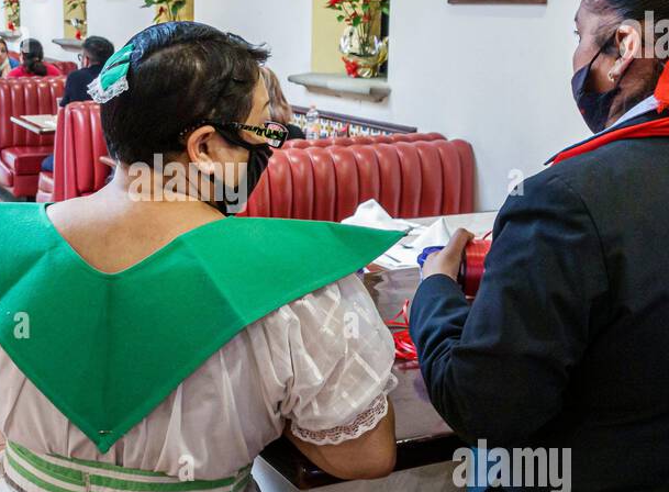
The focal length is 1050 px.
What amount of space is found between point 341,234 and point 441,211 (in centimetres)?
408

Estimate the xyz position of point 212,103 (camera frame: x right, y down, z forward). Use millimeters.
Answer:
(-168, -196, 1429)

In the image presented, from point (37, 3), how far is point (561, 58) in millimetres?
10239

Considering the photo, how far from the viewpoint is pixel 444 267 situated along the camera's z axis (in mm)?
1704

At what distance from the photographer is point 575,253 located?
1.35 metres

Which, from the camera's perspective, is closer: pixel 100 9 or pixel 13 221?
pixel 13 221

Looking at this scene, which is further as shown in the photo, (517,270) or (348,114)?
(348,114)

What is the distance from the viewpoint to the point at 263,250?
1.40 metres

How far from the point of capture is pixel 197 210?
1.46 meters

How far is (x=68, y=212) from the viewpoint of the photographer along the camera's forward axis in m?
1.46

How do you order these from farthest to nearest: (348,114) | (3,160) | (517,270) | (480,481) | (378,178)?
1. (3,160)
2. (348,114)
3. (378,178)
4. (480,481)
5. (517,270)

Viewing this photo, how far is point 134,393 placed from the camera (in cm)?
136

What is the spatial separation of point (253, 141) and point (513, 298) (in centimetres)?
42

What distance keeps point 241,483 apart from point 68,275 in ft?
1.48

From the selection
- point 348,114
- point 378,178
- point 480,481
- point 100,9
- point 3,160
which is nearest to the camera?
point 480,481

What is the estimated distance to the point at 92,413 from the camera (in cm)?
138

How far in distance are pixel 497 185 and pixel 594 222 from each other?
406cm

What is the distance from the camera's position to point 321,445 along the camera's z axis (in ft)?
4.89

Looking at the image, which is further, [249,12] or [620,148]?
[249,12]

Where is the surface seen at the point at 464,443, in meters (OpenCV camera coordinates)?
(0.21, 0.33, 1.78)

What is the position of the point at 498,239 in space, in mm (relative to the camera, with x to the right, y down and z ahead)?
(213, -8, 1431)

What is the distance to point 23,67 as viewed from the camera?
1045 cm

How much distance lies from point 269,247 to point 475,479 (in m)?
0.57
